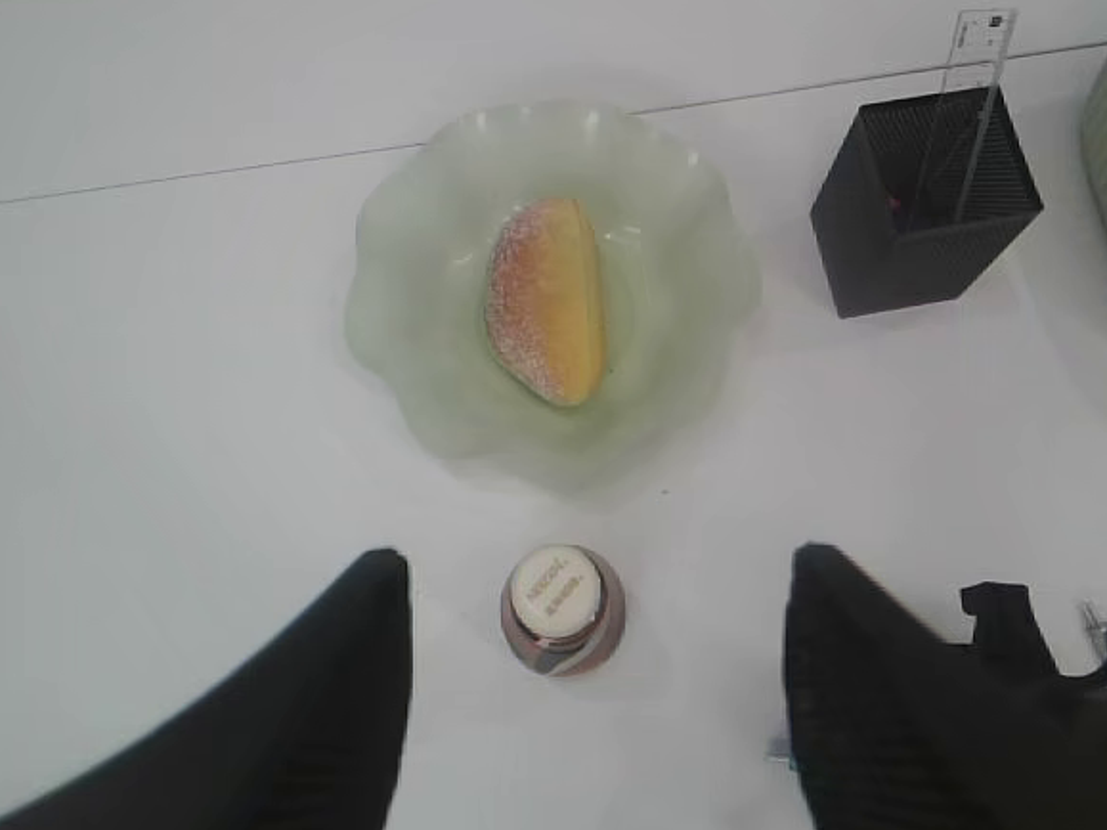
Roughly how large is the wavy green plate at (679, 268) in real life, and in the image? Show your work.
Physical span ≈ 21.3 cm
Edge pixels: (400, 402), (710, 165)
Span in the image = √((710 − 400)² + (402 − 165)²) = 390 px
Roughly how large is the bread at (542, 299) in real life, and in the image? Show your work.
Physical span ≈ 11.0 cm
Edge pixels: (537, 202), (549, 402)
Span in the image = √((549 − 537)² + (402 − 202)²) = 200 px
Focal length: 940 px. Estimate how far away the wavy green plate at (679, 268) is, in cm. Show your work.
Depth = focal length × physical span ÷ span in the image = 940 × 21.3 ÷ 390 = 51.3 cm
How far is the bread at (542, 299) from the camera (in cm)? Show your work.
Depth = focal length × physical span ÷ span in the image = 940 × 11.0 ÷ 200 = 51.7 cm
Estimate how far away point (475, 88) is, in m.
0.604
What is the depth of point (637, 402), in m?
0.516
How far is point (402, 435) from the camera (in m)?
0.529
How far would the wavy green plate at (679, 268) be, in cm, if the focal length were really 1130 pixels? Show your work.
Depth = focal length × physical span ÷ span in the image = 1130 × 21.3 ÷ 390 = 61.7 cm
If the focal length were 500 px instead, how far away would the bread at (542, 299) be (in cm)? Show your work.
Depth = focal length × physical span ÷ span in the image = 500 × 11.0 ÷ 200 = 27.5 cm
